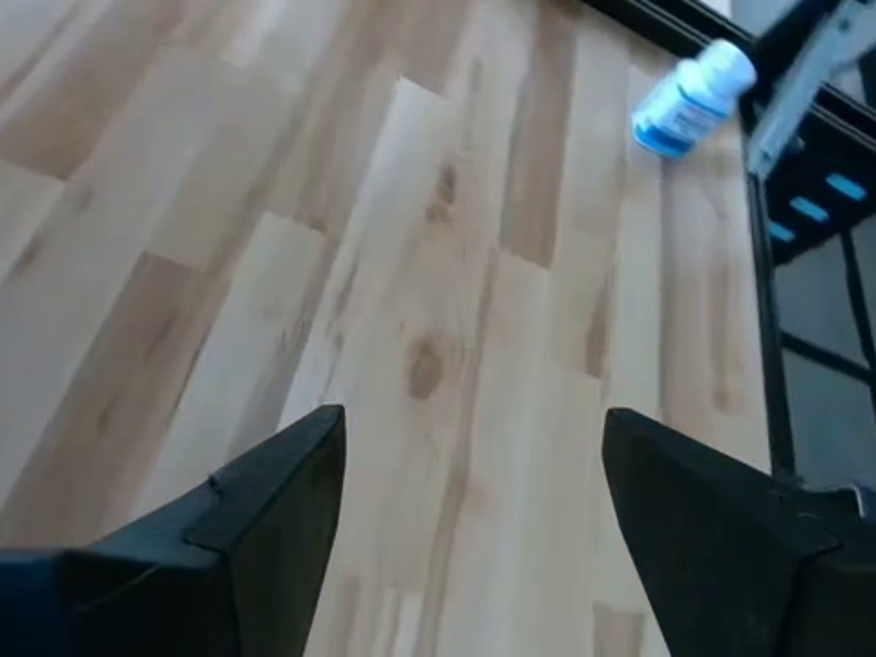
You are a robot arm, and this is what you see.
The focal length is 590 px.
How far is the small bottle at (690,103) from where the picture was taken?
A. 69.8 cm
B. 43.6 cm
B. 43.6 cm
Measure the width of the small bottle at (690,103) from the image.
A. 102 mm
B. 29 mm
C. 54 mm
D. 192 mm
C. 54 mm
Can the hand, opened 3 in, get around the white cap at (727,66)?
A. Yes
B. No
A. Yes
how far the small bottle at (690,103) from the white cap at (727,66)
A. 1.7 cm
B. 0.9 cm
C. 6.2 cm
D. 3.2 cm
D. 3.2 cm
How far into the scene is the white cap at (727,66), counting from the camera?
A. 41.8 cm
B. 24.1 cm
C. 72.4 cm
A. 41.8 cm
